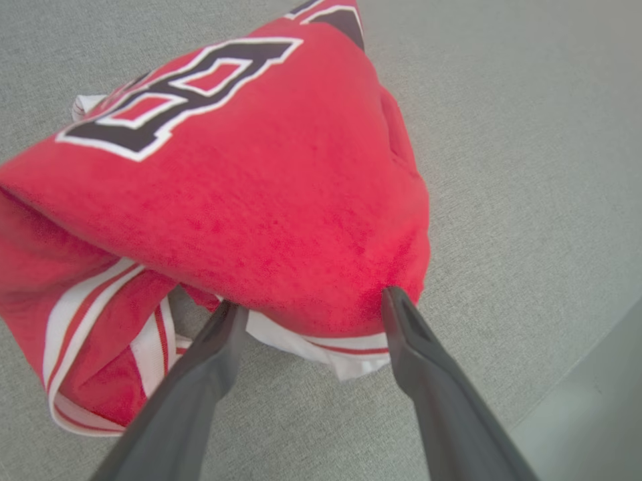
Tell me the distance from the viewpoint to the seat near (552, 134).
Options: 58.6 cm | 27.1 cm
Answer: 27.1 cm
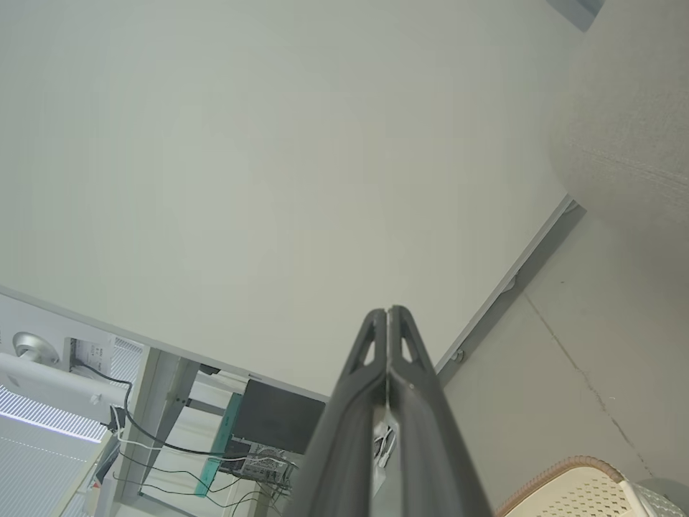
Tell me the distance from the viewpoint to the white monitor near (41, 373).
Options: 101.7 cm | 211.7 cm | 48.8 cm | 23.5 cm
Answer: 101.7 cm
